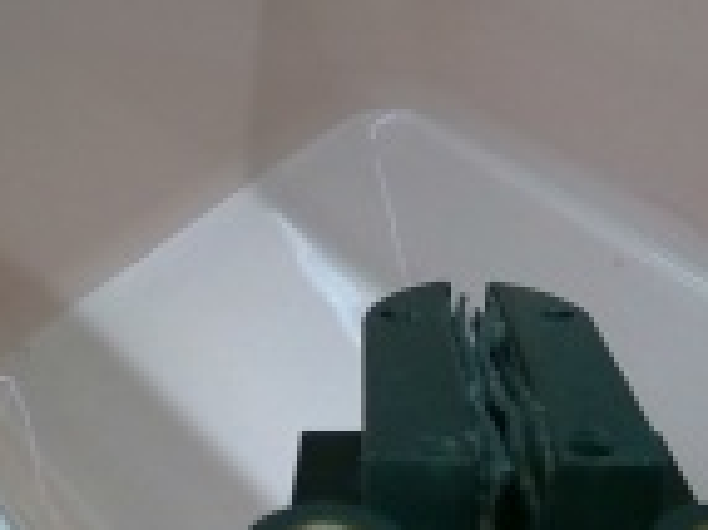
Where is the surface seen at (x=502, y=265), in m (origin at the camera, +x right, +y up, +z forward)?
(0.036, 0.000, 0.261)

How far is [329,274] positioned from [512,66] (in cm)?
6.7

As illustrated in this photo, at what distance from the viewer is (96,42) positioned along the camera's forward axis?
0.774 ft

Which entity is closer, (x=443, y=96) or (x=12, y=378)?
(x=12, y=378)

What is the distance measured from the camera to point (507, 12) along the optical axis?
0.805 feet

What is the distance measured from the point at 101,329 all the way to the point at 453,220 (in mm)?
91

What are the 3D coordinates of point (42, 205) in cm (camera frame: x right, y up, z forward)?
(-7.0, 1.3, 24.6)

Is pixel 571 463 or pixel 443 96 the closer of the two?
pixel 571 463

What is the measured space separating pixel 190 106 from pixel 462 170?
0.071 m

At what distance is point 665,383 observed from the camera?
230 millimetres

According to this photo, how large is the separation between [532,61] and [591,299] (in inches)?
2.22

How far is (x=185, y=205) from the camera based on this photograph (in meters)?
0.276

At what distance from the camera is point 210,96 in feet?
0.863

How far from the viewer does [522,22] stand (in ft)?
0.796

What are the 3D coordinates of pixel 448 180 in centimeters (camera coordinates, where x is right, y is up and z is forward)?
(2.5, 2.2, 28.1)

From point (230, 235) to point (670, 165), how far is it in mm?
114

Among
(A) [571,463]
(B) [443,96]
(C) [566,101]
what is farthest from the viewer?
(B) [443,96]

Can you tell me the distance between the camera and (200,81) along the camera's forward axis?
259 mm

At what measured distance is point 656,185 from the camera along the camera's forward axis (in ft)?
0.778

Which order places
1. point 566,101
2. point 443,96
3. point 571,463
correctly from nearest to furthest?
point 571,463, point 566,101, point 443,96

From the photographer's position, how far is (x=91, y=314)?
268 mm

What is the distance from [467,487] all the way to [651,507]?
0.49 inches
